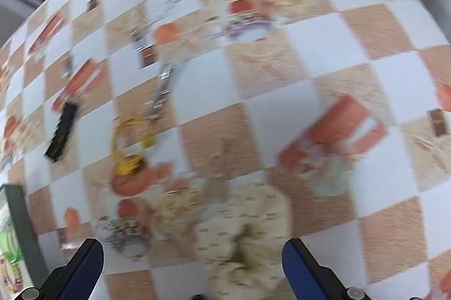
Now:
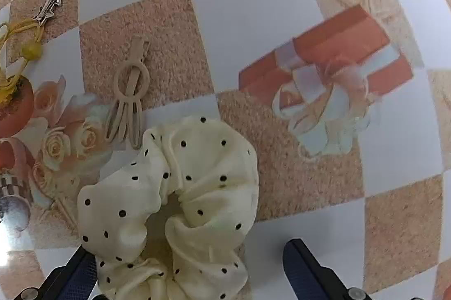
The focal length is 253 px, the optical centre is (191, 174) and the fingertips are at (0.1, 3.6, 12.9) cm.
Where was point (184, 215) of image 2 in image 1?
[252, 236]
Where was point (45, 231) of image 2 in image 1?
[159, 256]
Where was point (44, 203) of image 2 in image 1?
[161, 238]
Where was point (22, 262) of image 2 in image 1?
[138, 279]
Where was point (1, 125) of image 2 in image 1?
[125, 188]
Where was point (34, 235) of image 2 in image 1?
[151, 259]
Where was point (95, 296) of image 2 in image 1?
[194, 294]
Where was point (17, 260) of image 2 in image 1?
[133, 278]
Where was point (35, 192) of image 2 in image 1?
[155, 230]
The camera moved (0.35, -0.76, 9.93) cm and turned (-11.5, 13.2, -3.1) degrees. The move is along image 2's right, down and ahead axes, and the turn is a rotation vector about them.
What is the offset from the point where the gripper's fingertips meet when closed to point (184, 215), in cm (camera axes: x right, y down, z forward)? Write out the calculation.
Same point in image 1: (252, 236)
Lens distortion: too large to triangulate
Depth by eye ~ 10.3 cm
Right of the camera = (x - centre x) * depth / focal length = (184 - 191) * 10.3 / 253 = -0.3 cm
Down from the camera = (y - centre y) * depth / focal length = (215 - 174) * 10.3 / 253 = 1.7 cm
From the fingertips = (right, down, depth) - fingertips = (-0.3, 1.7, 10.3) - (0.1, 3.6, 12.9) = (-0.4, -1.9, -2.6) cm
Between the fingers? no
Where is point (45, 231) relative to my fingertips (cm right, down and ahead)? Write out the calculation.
Same point in image 1: (159, 256)
Lens distortion: too large to triangulate
Depth by eye ~ 13.7 cm
Right of the camera ~ -9.2 cm
Down from the camera ~ 3.6 cm
From the fingertips = (right, down, depth) - fingertips = (-9.2, 3.6, 13.7) - (0.1, 3.6, 12.9) = (-9.3, 0.0, 0.8) cm
Between the fingers? no
